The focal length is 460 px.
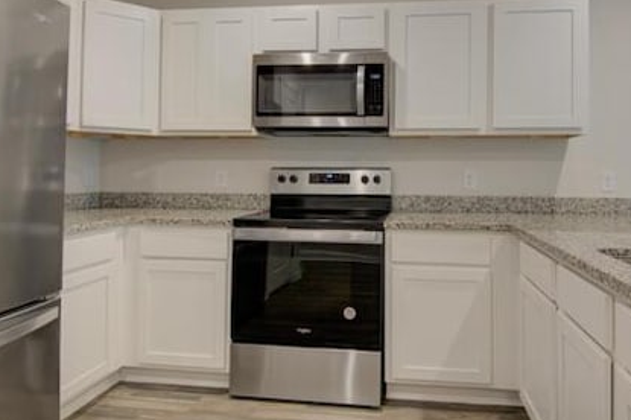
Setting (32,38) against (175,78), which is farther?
(175,78)

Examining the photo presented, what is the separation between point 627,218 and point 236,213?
225cm

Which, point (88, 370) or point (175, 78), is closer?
point (88, 370)

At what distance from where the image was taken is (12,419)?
1.67 meters

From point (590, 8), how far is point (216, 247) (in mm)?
2584

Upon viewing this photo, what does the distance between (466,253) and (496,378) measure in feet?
2.06

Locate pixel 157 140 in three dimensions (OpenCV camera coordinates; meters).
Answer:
(-1.03, -0.46, 3.21)

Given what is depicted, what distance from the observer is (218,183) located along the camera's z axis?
10.3 ft

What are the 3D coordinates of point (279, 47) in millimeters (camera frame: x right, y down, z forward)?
(-194, -921, 2637)

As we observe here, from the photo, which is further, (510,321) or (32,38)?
(510,321)

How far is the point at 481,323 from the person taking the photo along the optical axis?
2.22m

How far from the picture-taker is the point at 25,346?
172cm

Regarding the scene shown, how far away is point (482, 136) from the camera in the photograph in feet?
8.22

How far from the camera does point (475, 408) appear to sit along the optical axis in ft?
7.43

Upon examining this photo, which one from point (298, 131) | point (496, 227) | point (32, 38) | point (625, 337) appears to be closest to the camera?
point (625, 337)

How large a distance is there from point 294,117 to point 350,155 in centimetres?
50

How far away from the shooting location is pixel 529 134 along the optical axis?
238 centimetres

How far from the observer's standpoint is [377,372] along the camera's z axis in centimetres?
230

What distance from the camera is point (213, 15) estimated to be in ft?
8.94

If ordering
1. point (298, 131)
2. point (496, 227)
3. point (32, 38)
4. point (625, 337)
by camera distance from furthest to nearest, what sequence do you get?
point (298, 131)
point (496, 227)
point (32, 38)
point (625, 337)

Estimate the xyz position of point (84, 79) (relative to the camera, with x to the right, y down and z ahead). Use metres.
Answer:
(-1.21, -0.70, 2.61)

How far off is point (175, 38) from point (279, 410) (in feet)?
6.98

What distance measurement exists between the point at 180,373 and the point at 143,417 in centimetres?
34
